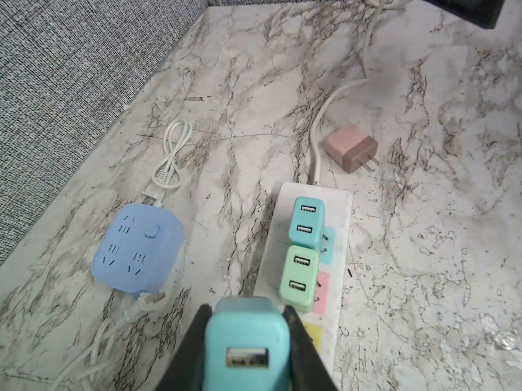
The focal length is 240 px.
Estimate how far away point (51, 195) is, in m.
0.405
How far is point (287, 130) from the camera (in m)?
0.347
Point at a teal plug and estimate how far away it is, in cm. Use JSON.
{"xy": [247, 330], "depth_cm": 7.1}
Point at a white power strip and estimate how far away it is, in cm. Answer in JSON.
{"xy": [319, 321], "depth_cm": 20.1}
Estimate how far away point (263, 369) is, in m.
0.070
